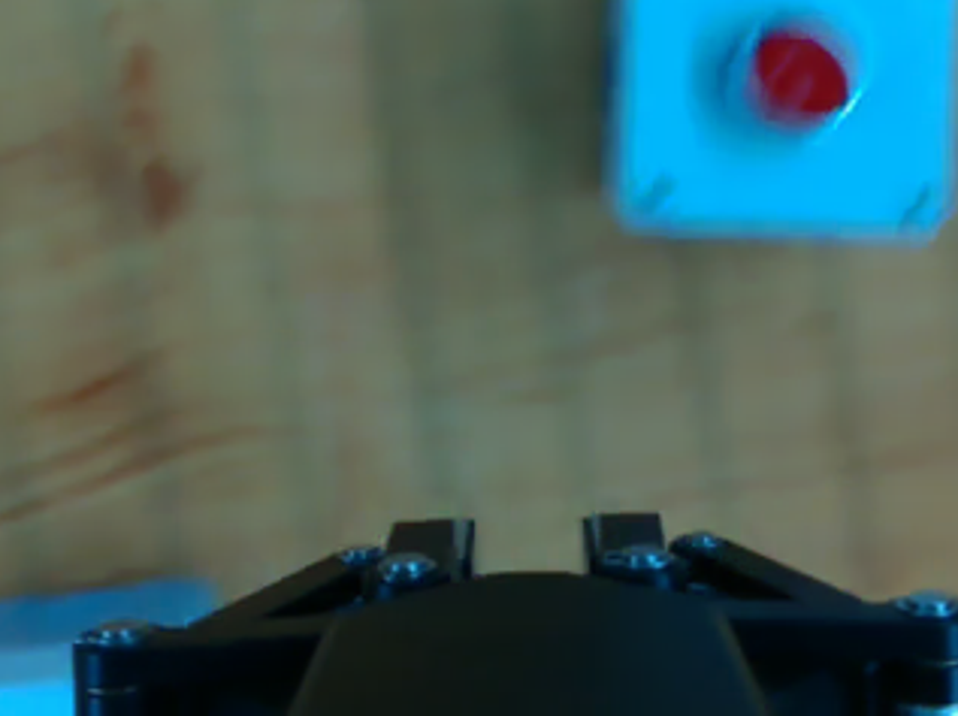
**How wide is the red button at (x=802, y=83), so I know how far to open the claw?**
2.1 cm

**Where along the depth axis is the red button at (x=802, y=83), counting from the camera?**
29.7 cm

